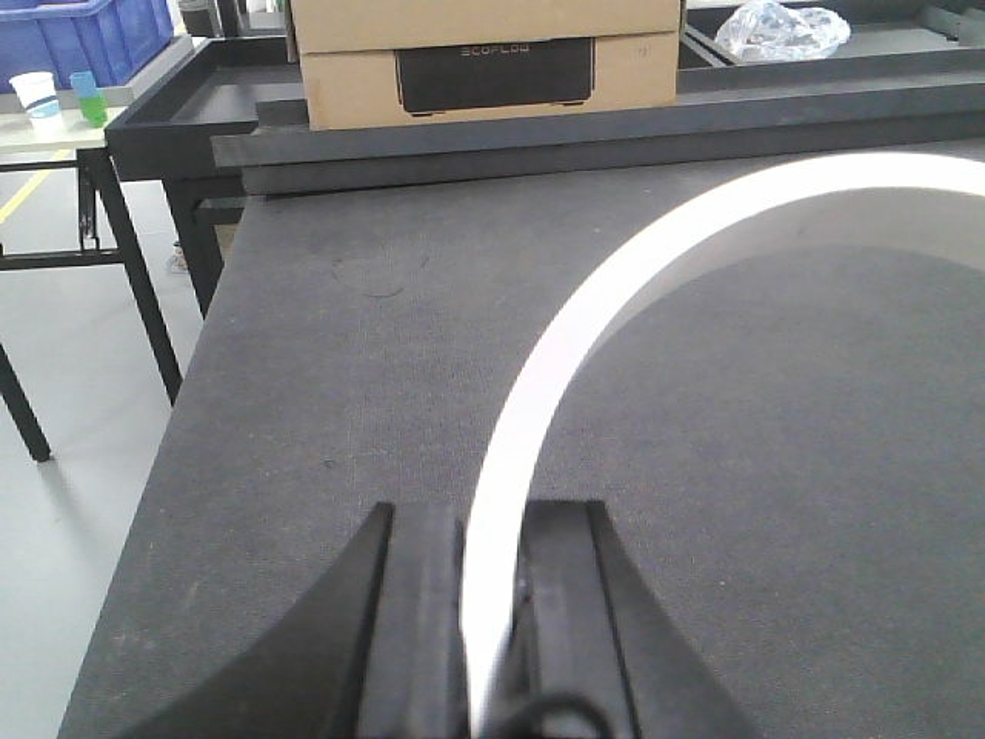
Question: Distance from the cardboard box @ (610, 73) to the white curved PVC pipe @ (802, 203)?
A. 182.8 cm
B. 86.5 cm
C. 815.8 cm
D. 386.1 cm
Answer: B

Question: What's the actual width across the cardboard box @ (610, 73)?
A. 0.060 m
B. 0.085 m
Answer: B

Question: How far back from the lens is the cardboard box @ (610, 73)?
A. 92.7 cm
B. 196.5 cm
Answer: A

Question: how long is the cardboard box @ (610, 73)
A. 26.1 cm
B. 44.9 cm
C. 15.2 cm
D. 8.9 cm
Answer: B

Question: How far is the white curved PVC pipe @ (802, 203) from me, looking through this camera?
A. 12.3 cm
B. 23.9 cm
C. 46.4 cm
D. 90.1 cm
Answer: A

